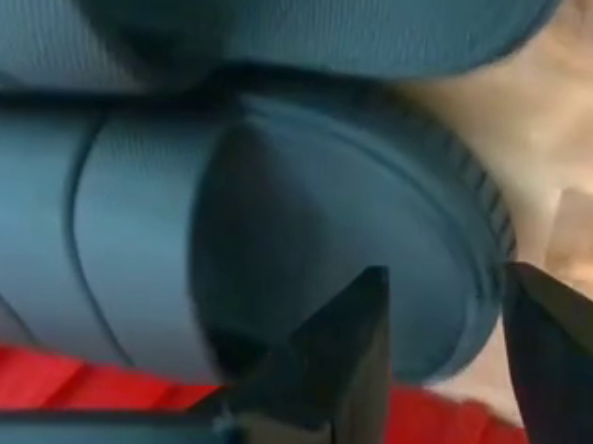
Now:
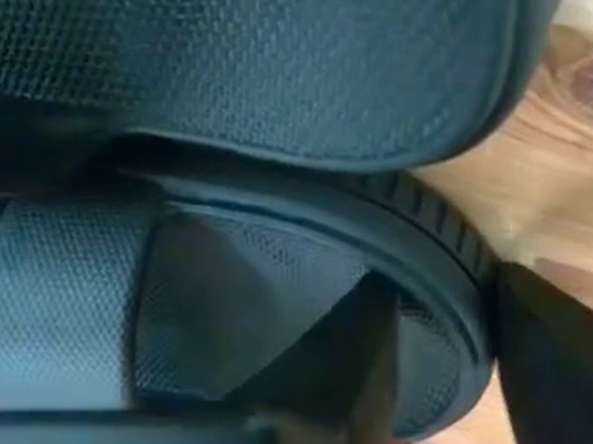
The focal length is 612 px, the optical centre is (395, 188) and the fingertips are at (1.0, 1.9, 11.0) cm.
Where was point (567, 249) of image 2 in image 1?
[584, 169]
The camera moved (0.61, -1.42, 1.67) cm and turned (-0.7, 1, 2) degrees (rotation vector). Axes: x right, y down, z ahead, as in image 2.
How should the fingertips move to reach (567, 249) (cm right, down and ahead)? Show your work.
Match in image 1: (584, 169)
Lens distortion: small
Without the rotation = (584, 169) rotated by (0.7, -1, -2) degrees = (572, 155)
Disparity in y = 155 - 249 = -94 px
Pixels from centre = 155 - 188 = -33 px
Depth = (focal length · move down - pixels from centre · move ahead) / disparity = (612 · (-1.42) - (-33) · 1.67) / (-94) = (-869.04 - (-55.11)) / (-94) = -813.93 / (-94) = 8.7 cm
Right of the camera = (x - centre x) · depth / focal length = (567 - 395) · 8.7 / 612 = 2.4 cm
Down from the camera = (y - centre y) · depth / focal length = (249 - 188) · 8.7 / 612 = 0.9 cm
Offset = (right, down, depth) - fingertips = (2.4, 0.9, 8.7) - (1.0, 1.9, 11.0) = (1.4, -1.0, -2.3) cm
Would closing now pinch that exact spot? maybe
